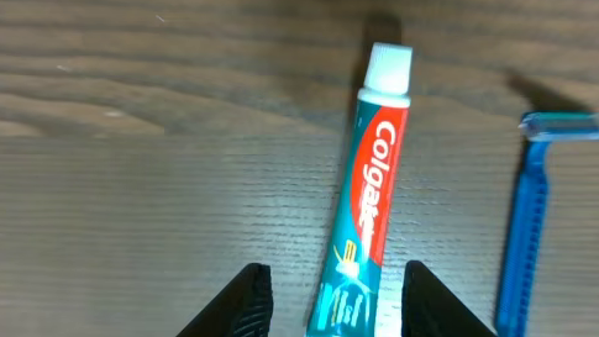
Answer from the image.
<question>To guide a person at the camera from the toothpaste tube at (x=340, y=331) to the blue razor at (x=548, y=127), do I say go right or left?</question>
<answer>right</answer>
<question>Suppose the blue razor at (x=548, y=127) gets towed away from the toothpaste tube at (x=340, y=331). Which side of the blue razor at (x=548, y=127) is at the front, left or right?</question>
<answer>right</answer>
